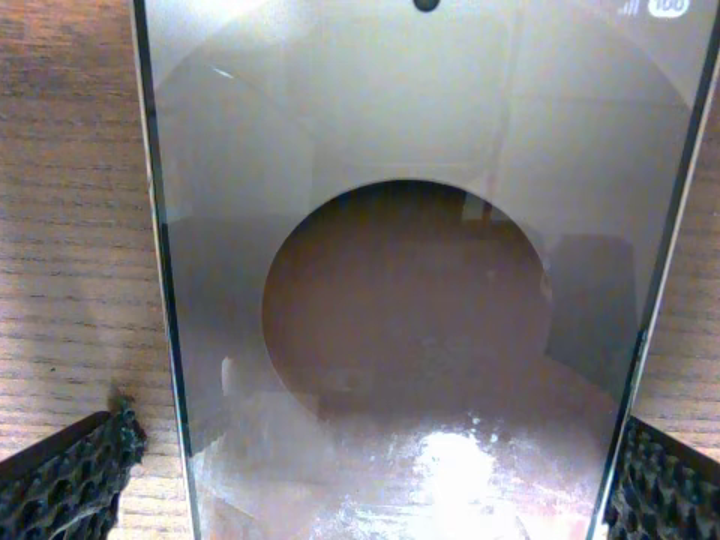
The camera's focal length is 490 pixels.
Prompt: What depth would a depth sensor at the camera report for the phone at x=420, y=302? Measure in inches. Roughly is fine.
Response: 3 in

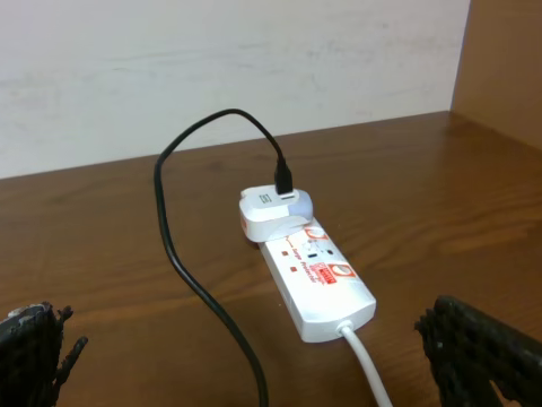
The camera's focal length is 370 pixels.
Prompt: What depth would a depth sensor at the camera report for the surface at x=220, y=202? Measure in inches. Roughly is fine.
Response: 18 in

